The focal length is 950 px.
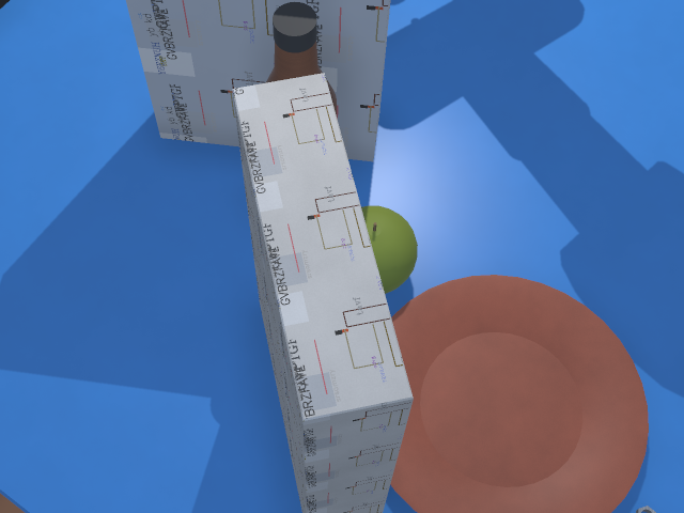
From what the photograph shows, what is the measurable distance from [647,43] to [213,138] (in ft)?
1.405

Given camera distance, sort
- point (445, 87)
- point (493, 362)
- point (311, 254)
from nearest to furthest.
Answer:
point (311, 254), point (493, 362), point (445, 87)

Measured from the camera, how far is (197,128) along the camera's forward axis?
849 millimetres

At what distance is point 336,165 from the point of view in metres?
0.515

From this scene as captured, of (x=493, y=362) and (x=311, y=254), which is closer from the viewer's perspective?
(x=311, y=254)

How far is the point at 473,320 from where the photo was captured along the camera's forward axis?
784mm

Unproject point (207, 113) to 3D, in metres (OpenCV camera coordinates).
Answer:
(-0.117, -0.124, 0.826)

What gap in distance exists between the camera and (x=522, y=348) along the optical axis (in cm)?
77.8

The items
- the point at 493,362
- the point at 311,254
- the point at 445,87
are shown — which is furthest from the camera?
the point at 445,87

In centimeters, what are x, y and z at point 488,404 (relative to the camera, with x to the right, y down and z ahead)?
(11.5, 11.6, 75.5)

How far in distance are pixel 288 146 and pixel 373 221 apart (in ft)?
0.803

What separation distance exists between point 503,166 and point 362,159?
12.7 cm

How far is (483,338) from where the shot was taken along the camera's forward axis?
78.1cm

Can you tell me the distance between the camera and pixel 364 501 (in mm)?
628

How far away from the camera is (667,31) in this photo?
3.082 ft

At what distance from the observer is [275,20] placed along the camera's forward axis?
0.638 metres

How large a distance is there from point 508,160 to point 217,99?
0.266 m

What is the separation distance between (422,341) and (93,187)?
12.74 inches

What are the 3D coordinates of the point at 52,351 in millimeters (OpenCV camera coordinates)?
(-237, 78, 771)

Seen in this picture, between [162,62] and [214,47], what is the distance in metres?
0.052

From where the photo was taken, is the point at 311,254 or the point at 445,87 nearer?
the point at 311,254

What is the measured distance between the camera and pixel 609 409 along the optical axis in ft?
2.457
